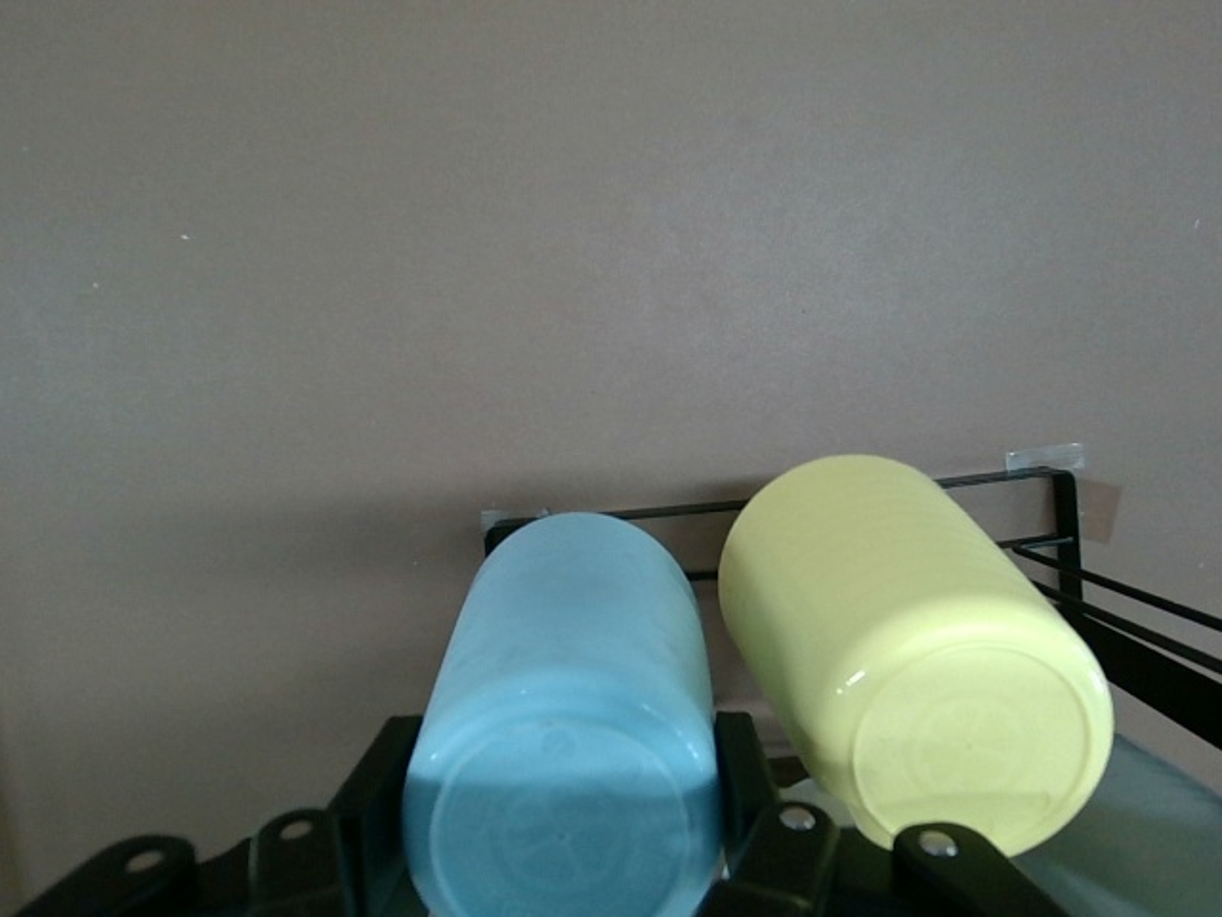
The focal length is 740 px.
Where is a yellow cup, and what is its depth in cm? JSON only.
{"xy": [930, 688], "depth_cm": 13.5}
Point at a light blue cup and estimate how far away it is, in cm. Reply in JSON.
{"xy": [562, 788], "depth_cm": 12.2}
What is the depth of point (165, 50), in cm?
27.9
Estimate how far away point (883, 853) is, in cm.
11.1
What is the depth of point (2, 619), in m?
0.303
